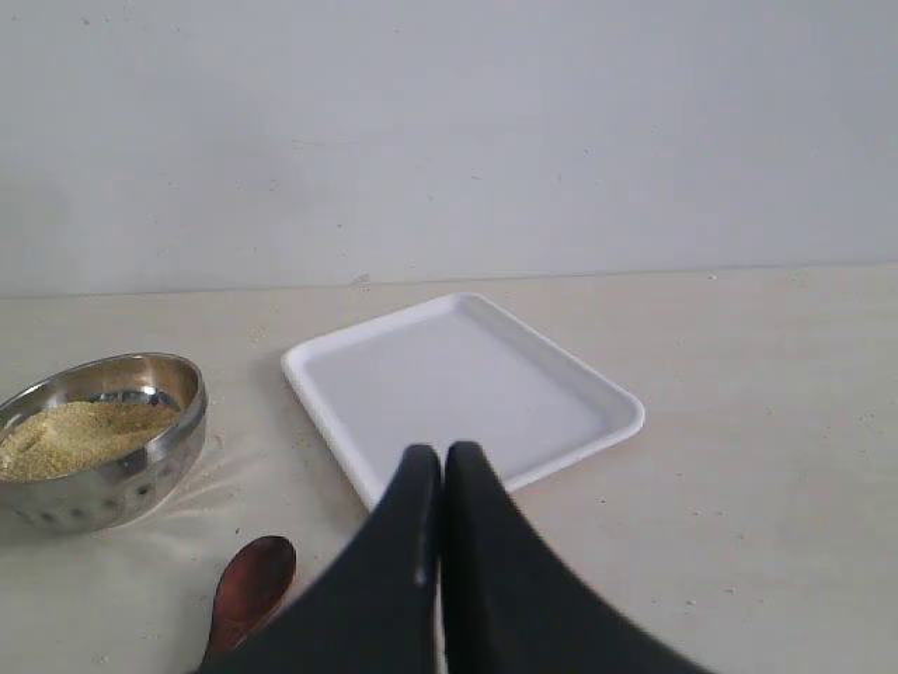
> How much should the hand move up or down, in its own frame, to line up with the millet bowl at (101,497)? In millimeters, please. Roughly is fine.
down: 170 millimetres
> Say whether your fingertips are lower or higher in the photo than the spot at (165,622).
higher
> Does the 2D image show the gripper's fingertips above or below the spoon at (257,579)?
above
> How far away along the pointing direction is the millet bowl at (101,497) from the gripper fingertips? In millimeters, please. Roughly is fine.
238 millimetres
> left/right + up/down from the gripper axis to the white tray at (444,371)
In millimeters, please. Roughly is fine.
right: 4 millimetres; down: 169 millimetres
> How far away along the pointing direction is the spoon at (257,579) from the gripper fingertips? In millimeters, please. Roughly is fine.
201 millimetres
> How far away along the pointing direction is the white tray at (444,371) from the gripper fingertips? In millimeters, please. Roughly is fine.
398 millimetres
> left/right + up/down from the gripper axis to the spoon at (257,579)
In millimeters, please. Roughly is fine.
left: 99 millimetres; down: 197 millimetres
